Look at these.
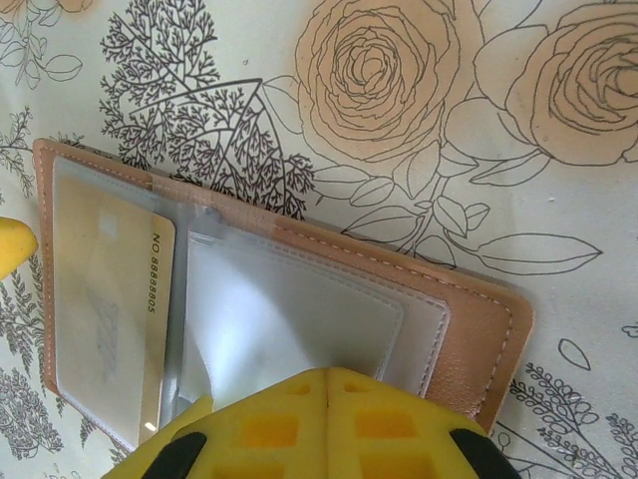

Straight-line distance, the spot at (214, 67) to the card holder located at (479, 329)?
Just about 3.5in.

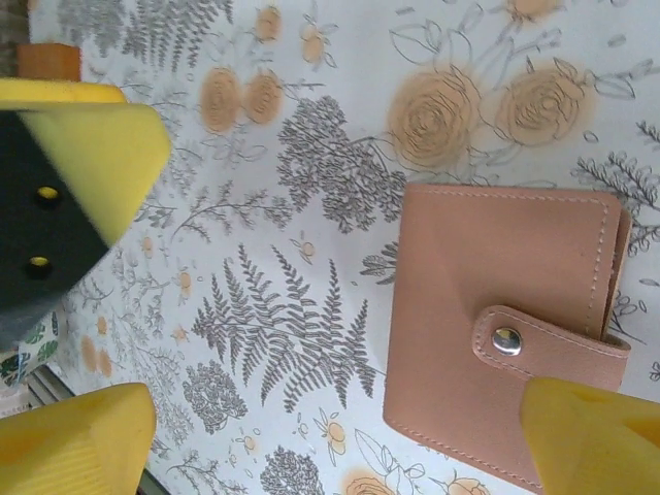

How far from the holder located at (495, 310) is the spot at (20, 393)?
Around 27.5in.

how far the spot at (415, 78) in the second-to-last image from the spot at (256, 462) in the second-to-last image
My estimate is 2.9in.

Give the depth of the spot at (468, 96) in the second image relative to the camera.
It's 6.2in away.

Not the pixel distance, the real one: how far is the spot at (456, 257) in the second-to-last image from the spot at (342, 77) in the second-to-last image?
Straight line: 1.8in.

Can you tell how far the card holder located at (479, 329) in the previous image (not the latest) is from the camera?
3.1in or so.

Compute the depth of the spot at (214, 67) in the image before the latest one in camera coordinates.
Close to 4.0in.

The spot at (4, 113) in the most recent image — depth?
The camera is 3.2in from the spot at (4, 113) in the most recent image.

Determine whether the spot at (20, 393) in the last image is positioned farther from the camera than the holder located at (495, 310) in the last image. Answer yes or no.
Yes

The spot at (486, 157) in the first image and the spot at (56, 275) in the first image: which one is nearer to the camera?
The spot at (486, 157) in the first image, by the look of it.

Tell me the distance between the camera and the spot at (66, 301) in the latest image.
Its depth is about 17.9in.

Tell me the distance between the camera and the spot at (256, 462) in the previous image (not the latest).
Approximately 2.3in.

